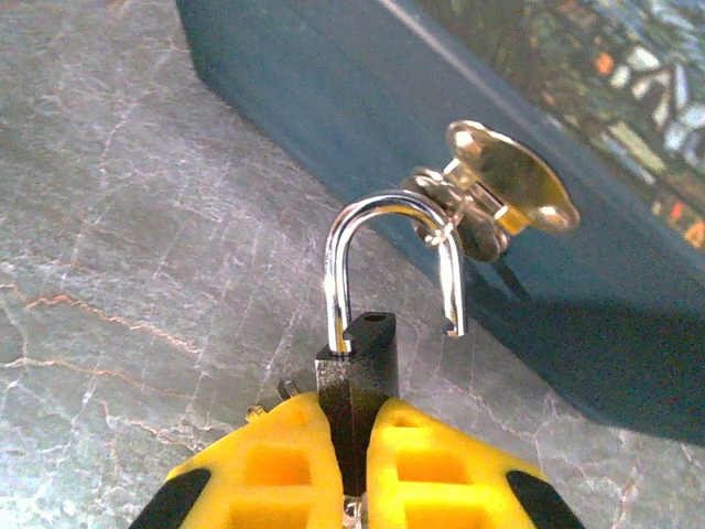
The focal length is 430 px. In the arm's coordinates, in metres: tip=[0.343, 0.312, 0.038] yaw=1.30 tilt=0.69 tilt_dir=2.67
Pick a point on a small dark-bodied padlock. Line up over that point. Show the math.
Small dark-bodied padlock: at (356, 366)
Where the gripper would land: (346, 411)
Offset right in the image ~ -0.003 m
Offset up in the image ~ 0.013 m
Image right, in the arm's axes = (cos(yaw), sin(yaw)) = (cos(1.30), sin(1.30)) = (0.267, 0.964)
Image up, in the arm's axes = (-sin(yaw), cos(yaw)) = (-0.964, 0.267)
Move = offset right * image right + offset up * image up = -0.003 * (0.267, 0.964) + 0.013 * (-0.964, 0.267) = (-0.013, 0.001) m
Goal = tip + move = (0.343, 0.312) + (-0.013, 0.001) = (0.330, 0.313) m
Distance to move = sqrt((-0.013)**2 + 0.001**2) = 0.013 m
Lined up already (within 0.02 m)? 0.013 < 0.02, so yes
